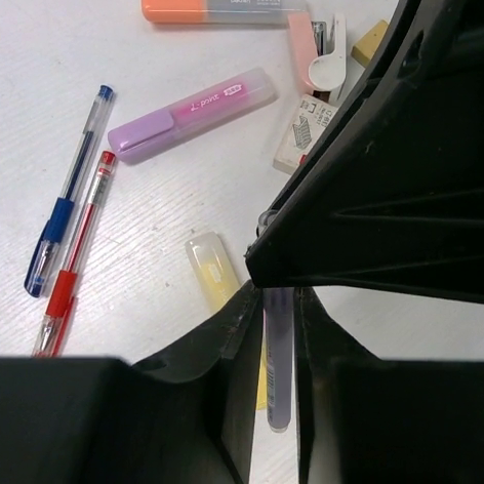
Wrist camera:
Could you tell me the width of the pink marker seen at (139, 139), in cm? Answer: 2.4 cm, roughly.
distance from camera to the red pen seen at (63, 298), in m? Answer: The red pen seen at (63, 298) sits about 0.251 m away.
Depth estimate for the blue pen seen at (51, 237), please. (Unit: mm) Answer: The blue pen seen at (51, 237) sits about 255 mm away.
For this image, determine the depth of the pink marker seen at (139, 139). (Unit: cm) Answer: Estimated at 26.3 cm.
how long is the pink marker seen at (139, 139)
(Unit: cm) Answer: Probably 11.8 cm.
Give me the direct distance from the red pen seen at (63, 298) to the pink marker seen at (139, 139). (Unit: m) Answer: About 0.113 m, straight-line.
